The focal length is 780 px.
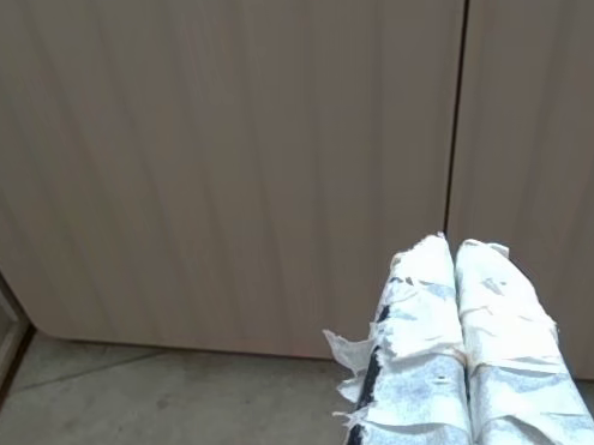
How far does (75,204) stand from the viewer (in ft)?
2.300

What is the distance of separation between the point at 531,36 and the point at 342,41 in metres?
0.121

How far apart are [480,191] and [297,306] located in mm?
241

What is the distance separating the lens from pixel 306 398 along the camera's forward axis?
860mm

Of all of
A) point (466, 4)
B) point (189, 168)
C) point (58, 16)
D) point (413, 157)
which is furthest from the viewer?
point (189, 168)

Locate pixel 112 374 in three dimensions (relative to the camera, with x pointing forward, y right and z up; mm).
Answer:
(907, -207, -175)

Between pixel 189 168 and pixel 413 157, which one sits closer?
pixel 413 157

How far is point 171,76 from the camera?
0.577 metres

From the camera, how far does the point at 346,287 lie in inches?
29.01

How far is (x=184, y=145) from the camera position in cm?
62.7

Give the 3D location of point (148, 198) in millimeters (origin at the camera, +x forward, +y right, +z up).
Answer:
(681, -121, 18)

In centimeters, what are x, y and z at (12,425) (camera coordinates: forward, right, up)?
(87.1, -30.6, -22.2)

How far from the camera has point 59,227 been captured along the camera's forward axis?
2.401 feet

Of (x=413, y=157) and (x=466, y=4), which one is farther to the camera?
(x=413, y=157)

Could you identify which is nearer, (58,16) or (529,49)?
(529,49)

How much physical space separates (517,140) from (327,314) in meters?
0.289

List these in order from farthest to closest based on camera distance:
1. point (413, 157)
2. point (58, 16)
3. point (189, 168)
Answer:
point (189, 168)
point (413, 157)
point (58, 16)

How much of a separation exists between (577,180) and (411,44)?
173 millimetres

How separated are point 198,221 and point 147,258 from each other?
0.270 feet

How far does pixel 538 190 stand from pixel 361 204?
14.2 cm

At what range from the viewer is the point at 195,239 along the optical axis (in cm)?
71.6

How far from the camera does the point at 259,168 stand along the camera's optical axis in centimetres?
63.5

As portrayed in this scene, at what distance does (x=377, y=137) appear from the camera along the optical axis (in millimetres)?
588
